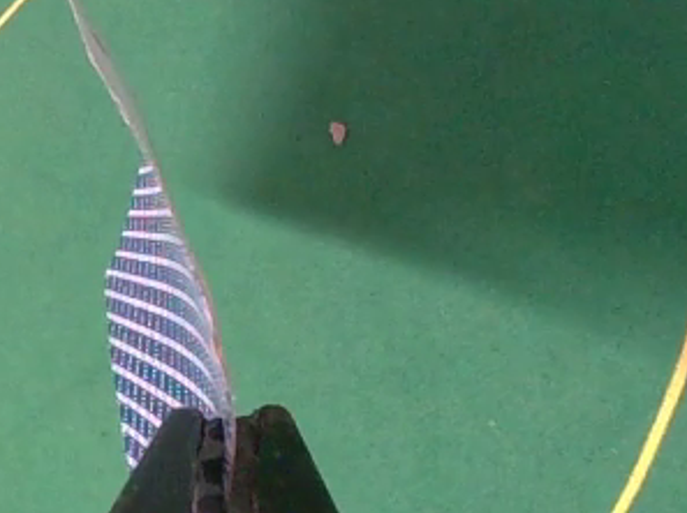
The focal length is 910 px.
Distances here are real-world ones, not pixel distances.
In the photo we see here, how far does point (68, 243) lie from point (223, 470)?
0.13m

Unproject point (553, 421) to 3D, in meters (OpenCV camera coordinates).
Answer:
(0.032, 0.025, 0.150)

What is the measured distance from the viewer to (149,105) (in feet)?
0.59

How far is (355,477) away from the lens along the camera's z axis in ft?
0.56

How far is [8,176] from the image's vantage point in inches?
8.06

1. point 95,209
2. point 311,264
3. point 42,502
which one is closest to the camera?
point 311,264

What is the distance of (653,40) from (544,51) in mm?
15

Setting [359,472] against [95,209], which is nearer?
[359,472]

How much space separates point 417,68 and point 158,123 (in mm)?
58

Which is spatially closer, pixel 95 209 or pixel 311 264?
pixel 311 264

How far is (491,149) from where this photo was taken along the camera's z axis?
147 mm

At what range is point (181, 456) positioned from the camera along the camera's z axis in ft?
0.27

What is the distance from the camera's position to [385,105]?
154 mm

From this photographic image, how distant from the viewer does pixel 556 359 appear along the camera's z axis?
5.84 inches

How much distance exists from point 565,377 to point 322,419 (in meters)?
0.05

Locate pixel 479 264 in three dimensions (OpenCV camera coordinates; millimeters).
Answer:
(22, 1, 152)

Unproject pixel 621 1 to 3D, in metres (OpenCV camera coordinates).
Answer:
(0.040, -0.037, 0.133)

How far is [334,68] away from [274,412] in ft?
0.27

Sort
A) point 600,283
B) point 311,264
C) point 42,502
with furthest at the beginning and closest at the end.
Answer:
point 42,502 > point 311,264 > point 600,283

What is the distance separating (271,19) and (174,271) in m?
0.07

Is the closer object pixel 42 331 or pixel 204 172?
pixel 204 172

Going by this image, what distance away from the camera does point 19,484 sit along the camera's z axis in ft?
0.72

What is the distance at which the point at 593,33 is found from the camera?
0.14 meters
